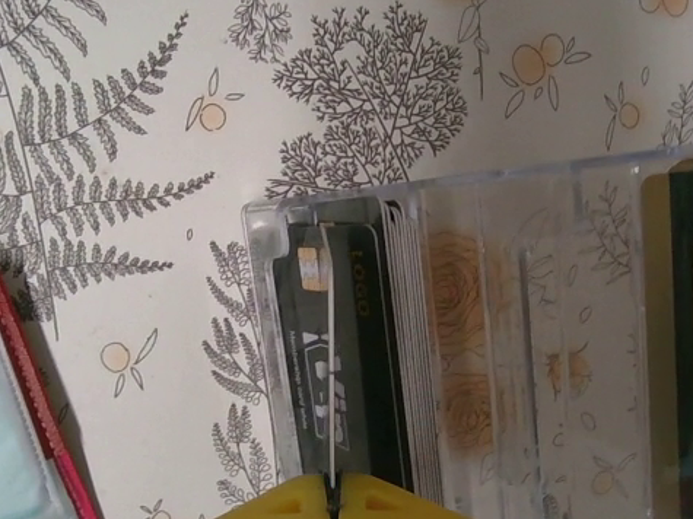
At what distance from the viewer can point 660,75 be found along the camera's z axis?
202 millimetres

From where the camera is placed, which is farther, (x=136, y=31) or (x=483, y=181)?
(x=483, y=181)

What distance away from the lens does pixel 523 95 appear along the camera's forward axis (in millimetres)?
188

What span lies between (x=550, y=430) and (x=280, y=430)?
0.316 feet

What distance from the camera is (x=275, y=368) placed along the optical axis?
0.17 metres

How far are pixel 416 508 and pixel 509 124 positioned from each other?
0.466ft

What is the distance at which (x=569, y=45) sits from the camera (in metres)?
0.19

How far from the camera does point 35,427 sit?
0.15m

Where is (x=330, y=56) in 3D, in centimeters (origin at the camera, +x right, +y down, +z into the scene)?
(-0.5, -5.9, 16.9)

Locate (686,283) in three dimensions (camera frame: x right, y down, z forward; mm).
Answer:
(68, 5, 116)

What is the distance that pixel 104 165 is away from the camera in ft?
0.51

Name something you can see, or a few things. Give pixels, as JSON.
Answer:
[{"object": "card", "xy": [320, 363]}]

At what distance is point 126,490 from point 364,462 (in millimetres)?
83

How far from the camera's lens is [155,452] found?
16.3cm

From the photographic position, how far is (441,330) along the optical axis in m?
0.19

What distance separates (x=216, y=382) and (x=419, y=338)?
71 mm

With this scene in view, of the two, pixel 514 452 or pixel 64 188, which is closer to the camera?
pixel 64 188

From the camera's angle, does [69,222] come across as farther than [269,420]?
No
